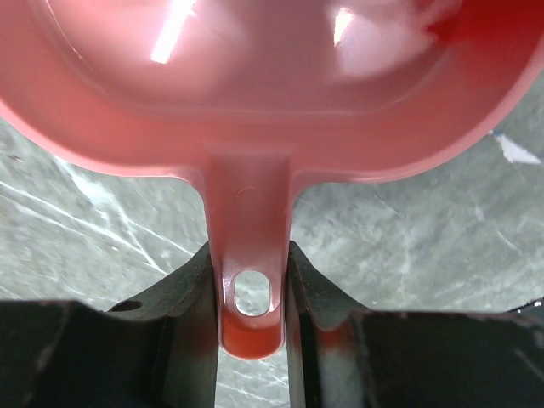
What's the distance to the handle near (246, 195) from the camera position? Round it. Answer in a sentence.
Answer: It's roughly 4 inches from the lens.
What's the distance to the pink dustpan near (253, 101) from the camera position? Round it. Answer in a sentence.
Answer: It's roughly 4 inches from the lens.
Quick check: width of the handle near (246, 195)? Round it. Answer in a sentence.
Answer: I'd estimate 1 inch.
